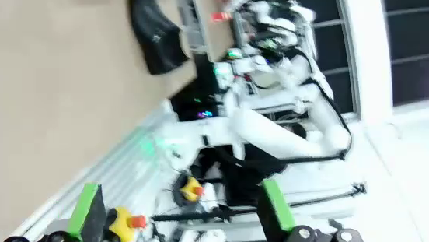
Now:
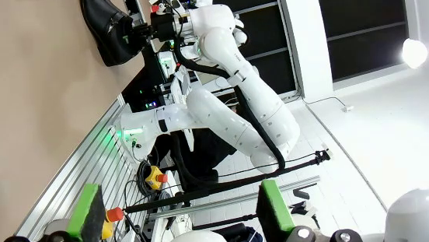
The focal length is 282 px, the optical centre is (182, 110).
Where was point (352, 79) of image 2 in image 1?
[411, 105]
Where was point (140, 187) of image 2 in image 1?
[175, 197]
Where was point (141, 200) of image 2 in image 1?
[172, 210]
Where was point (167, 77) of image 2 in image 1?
[221, 88]
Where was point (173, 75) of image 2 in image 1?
[229, 87]
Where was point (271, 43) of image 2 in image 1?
[332, 62]
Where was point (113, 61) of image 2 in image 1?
[157, 70]
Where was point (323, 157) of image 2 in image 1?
[360, 190]
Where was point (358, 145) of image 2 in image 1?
[408, 177]
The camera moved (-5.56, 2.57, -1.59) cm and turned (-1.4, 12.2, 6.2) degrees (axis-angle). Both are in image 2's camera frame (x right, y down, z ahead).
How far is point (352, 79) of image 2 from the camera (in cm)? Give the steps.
Match in image 1: (411, 105)
Lens distortion: too large to triangulate
Depth: about 364.9 cm
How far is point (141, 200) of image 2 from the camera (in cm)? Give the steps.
Match in image 1: (172, 210)
Lens distortion: too large to triangulate
Depth: about 110.6 cm
